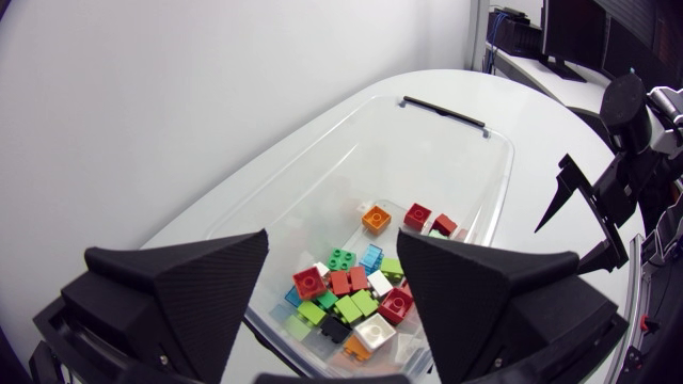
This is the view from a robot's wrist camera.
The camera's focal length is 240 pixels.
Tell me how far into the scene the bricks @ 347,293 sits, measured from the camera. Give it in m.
0.268 m

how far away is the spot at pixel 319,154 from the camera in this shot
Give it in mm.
249 mm

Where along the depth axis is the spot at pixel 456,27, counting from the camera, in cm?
101.5 cm

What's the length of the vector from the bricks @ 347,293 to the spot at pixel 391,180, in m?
0.184 m

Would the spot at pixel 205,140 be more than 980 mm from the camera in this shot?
no

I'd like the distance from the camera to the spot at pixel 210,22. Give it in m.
0.316 m

